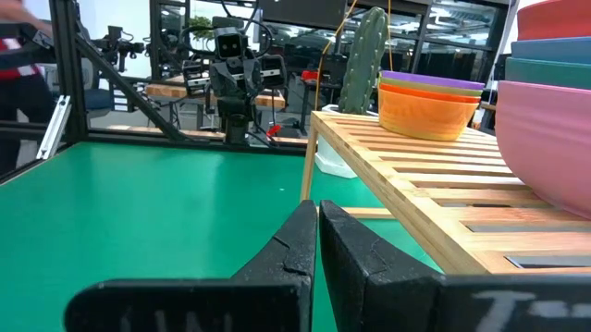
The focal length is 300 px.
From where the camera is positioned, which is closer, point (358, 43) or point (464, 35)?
point (358, 43)

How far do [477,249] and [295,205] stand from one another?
1.288ft

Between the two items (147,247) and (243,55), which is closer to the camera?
(147,247)

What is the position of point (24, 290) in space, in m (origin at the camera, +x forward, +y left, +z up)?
(0.283, 0.258, -0.119)

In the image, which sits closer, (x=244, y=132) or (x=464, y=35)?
(x=244, y=132)

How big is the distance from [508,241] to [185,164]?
1.990ft

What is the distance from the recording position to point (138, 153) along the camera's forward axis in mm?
669

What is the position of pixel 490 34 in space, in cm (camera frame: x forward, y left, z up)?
(468.6, -305.2, 205.5)

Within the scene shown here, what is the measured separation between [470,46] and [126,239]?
5.70 m

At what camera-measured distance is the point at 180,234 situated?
0.40 meters

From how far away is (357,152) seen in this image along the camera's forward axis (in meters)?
0.26

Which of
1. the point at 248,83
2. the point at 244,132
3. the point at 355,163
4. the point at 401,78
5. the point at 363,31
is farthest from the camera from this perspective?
the point at 244,132

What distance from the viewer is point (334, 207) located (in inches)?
3.87

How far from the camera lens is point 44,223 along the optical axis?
384mm

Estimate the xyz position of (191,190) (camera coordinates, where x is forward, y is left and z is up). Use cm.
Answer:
(53.1, 18.3, -4.2)

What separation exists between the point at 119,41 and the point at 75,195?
2.01 metres

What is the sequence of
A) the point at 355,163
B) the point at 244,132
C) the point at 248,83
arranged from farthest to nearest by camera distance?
the point at 244,132 > the point at 248,83 > the point at 355,163

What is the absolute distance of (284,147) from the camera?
0.80 meters

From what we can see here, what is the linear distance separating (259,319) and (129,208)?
47.7 cm

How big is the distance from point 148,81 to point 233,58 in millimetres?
1705

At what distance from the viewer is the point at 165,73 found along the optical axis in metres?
2.38

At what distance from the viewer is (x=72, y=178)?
0.52 m

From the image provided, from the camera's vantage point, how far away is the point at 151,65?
7.686ft
